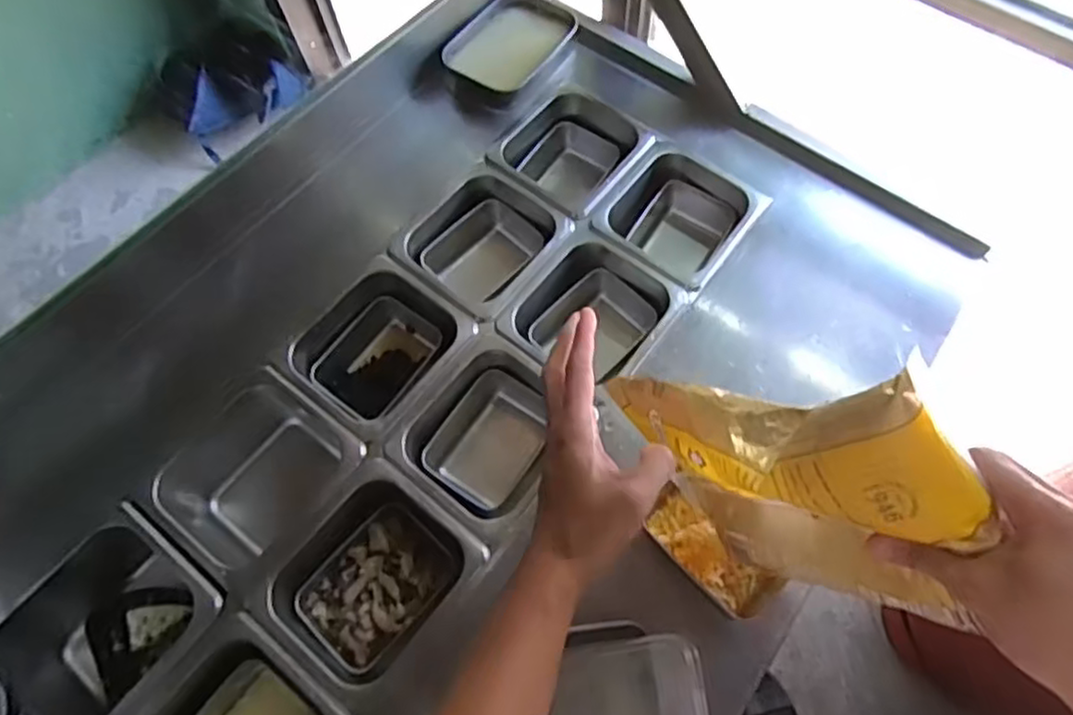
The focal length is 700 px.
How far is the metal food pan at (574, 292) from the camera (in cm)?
86.0
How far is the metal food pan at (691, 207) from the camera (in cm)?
92.1
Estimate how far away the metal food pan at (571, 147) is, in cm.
95.8
